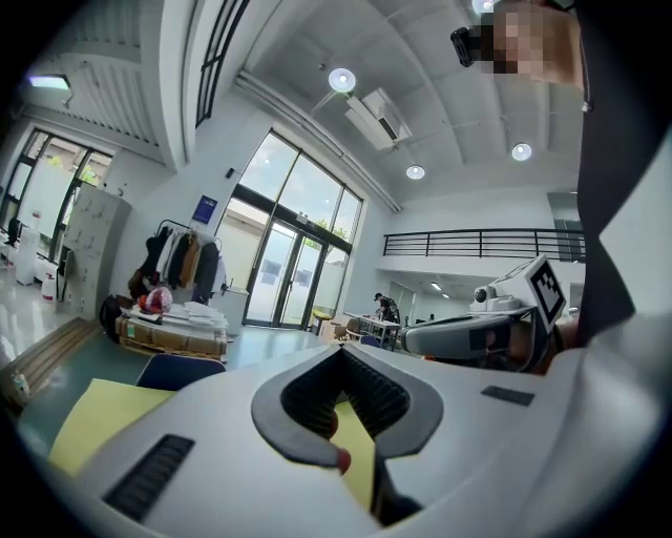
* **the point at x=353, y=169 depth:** 413 cm
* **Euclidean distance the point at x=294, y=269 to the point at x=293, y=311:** 104 cm
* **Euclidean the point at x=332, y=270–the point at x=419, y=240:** 291 cm
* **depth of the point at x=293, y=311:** 374 cm
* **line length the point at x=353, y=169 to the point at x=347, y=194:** 84 cm
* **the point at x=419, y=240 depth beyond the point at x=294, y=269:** 97 cm
